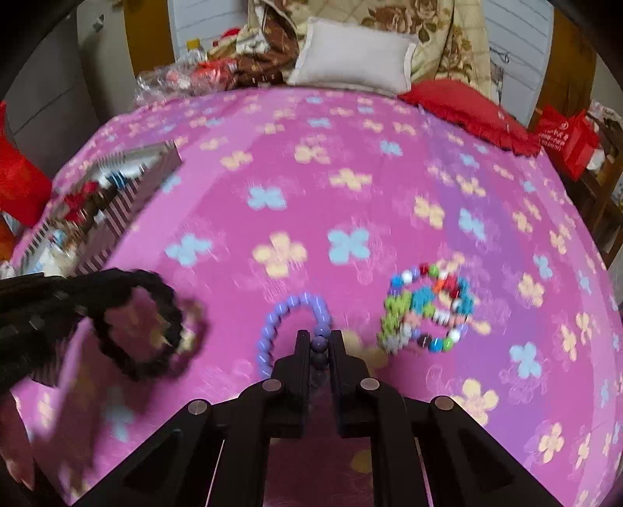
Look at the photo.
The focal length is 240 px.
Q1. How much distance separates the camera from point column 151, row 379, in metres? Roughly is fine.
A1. 0.13 metres.

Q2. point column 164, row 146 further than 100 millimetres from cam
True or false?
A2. true

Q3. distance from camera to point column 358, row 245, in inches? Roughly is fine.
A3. That's 8 inches.

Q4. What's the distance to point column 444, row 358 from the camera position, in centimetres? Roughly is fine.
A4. Depth: 14 centimetres.

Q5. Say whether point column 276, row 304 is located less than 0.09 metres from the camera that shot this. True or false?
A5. false

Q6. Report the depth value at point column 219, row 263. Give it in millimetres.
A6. Maybe 183 millimetres.

